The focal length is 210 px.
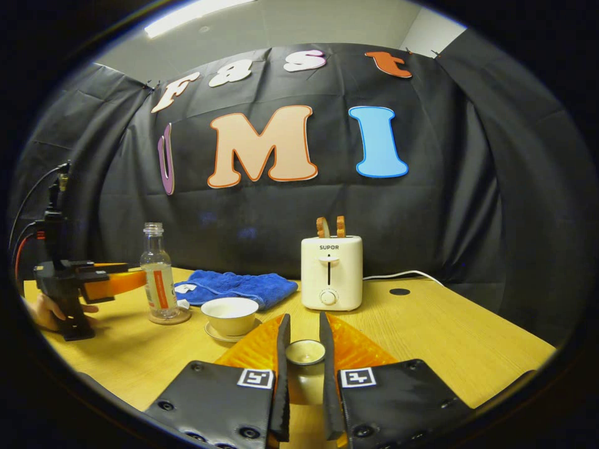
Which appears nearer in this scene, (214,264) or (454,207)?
(454,207)

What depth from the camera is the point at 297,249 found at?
2.041ft

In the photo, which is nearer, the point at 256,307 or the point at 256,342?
the point at 256,342

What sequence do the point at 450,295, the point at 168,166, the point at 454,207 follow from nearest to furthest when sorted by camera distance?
the point at 450,295
the point at 454,207
the point at 168,166

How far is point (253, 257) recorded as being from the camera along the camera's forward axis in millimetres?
657

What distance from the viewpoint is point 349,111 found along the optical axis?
1.839ft

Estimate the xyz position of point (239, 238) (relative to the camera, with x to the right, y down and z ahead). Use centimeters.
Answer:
(-20.6, 5.3, 65.2)

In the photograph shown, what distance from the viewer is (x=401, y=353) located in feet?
0.619

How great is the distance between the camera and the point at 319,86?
0.570 m

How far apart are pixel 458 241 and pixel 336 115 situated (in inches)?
24.50

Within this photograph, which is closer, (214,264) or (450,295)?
(450,295)

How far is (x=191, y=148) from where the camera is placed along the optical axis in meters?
0.643

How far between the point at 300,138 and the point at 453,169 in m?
0.523

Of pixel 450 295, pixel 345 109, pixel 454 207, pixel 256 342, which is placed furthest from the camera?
pixel 345 109

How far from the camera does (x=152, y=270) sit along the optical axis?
27.1 cm

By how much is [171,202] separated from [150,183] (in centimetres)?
20.5

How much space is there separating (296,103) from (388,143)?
1.174 feet

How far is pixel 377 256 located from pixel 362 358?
1.792ft

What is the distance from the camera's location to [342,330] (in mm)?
98

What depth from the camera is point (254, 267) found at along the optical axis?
663 millimetres

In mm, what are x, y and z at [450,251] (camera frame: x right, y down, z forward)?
(483, 95, 498)

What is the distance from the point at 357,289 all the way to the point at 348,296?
2.4 centimetres

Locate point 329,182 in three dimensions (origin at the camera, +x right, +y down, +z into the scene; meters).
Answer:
(0.091, -0.145, 0.583)
